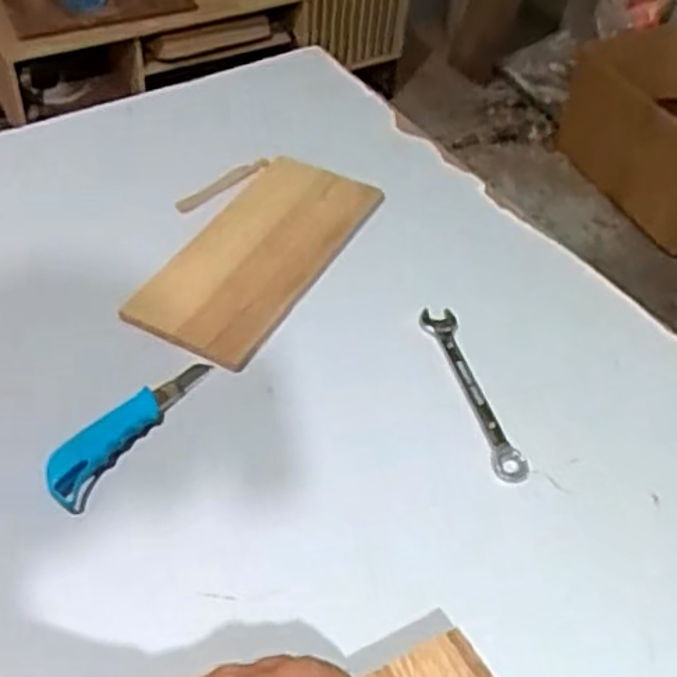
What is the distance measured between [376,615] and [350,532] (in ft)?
0.223

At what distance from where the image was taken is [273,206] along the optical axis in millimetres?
894

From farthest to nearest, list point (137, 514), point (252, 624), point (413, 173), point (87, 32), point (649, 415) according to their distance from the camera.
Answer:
point (87, 32)
point (413, 173)
point (649, 415)
point (137, 514)
point (252, 624)

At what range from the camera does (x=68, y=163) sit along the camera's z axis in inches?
36.29

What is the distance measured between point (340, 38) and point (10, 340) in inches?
71.02

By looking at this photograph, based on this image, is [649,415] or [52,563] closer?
[52,563]

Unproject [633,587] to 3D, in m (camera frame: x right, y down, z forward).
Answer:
(0.216, 0.185, 0.641)

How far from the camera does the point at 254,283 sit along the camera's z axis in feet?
2.667

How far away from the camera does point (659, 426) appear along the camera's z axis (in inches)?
28.28

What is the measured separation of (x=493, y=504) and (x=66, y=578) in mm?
331

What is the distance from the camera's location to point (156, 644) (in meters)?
0.565

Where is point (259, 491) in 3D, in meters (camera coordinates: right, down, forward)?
(-0.065, 0.123, 0.670)

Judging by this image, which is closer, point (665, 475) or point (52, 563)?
point (52, 563)

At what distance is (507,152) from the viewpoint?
2473mm

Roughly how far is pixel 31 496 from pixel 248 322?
9.86 inches

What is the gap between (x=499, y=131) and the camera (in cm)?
246.3

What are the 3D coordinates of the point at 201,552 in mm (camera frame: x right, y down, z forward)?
(-104, 162, 622)

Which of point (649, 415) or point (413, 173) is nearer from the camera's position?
point (649, 415)

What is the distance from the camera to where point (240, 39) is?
2.136 metres

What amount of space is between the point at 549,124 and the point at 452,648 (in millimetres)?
2128

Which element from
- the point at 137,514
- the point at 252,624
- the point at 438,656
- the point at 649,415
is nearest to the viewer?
the point at 438,656

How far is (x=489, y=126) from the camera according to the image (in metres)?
2.485

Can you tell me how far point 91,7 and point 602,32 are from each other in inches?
54.26
